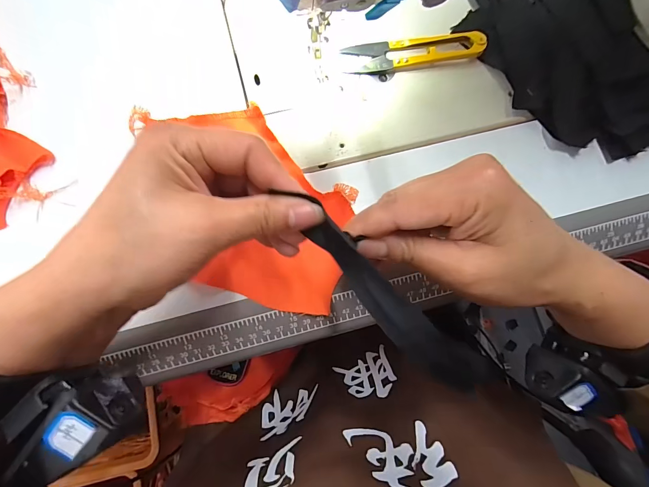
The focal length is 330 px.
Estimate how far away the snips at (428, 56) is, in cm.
27.3
